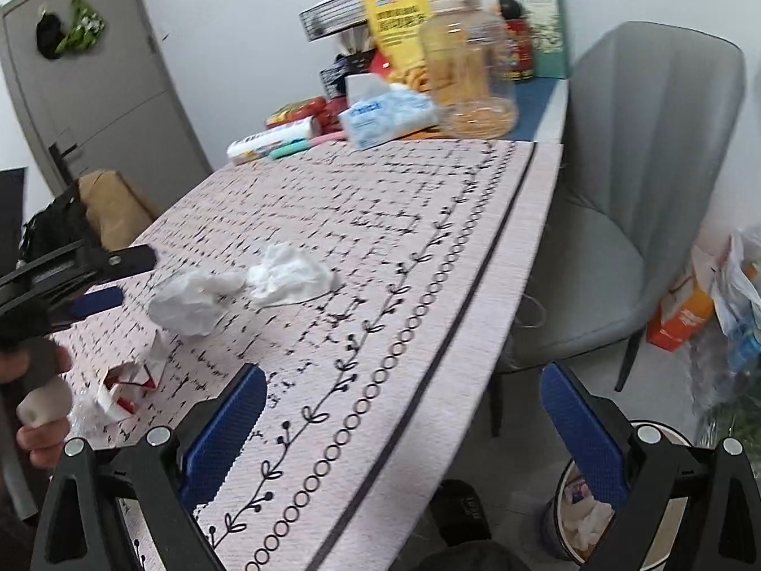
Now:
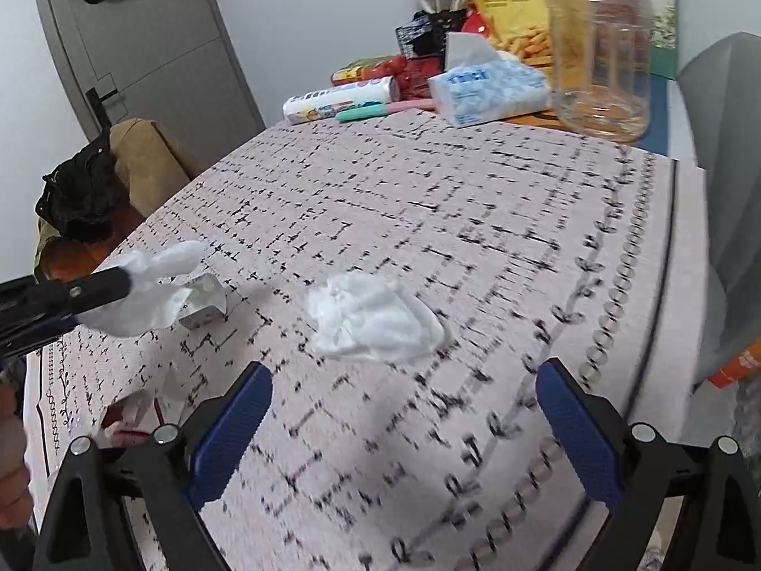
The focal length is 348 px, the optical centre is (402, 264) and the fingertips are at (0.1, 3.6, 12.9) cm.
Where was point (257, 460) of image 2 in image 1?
[217, 379]
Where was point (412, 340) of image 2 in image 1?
[312, 279]
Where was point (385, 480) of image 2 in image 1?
[298, 370]
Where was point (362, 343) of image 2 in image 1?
[281, 286]
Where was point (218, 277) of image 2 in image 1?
[187, 279]
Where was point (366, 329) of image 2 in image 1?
[282, 275]
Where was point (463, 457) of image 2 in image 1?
[346, 347]
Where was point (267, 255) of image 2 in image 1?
[221, 258]
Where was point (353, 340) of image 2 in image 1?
[275, 285]
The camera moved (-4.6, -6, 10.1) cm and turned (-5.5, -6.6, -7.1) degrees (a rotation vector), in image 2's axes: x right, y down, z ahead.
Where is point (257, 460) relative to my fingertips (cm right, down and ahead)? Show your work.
In image 1: (217, 379)
Lens distortion: too large to triangulate
Depth by eye ≈ 16.2 cm
Right of the camera ≈ -8.2 cm
Down from the camera ≈ 11.1 cm
From the fingertips = (right, down, depth) - fingertips = (-8.2, 11.1, 16.2) - (0.1, 3.6, 12.9) = (-8.3, 7.5, 3.3) cm
Would closing now pinch that exact spot? no
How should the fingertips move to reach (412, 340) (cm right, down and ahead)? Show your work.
In image 1: (312, 279)
Lens distortion: small
Without the rotation = (312, 279) rotated by (5.5, 6.6, 7.1) degrees = (354, 237)
Parallax in y = 237 - 340 = -103 px
Pixels from centre = 237 - 264 = -27 px
Depth = (focal length · move down - pixels from centre · move ahead) / parallax = (348 · (-6) - (-27) · 10.1) / (-103) = (-2088 - (-272.7)) / (-103) = -1815.3 / (-103) = 17.6 cm
Right of the camera = (x - centre x) · depth / focal length = (412 - 402) · 17.6 / 348 = 0.5 cm
Down from the camera = (y - centre y) · depth / focal length = (340 - 264) · 17.6 / 348 = 3.8 cm
From the fingertips = (right, down, depth) - fingertips = (0.5, 3.8, 17.6) - (0.1, 3.6, 12.9) = (0.4, 0.2, 4.7) cm
Would closing now pinch that exact spot? no
